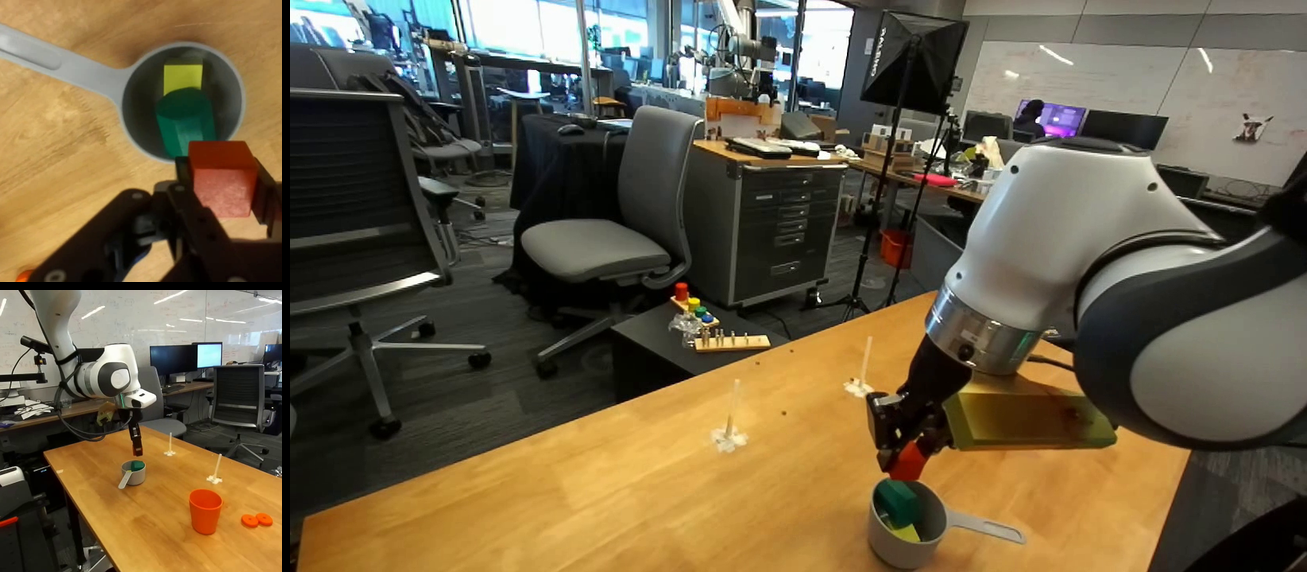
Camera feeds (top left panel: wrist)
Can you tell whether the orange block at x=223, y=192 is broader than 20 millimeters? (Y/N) Y.
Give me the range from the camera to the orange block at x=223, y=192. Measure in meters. The orange block at x=223, y=192 sits about 0.145 meters away.
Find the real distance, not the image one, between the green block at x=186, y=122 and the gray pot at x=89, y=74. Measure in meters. Looks like 0.068 meters.
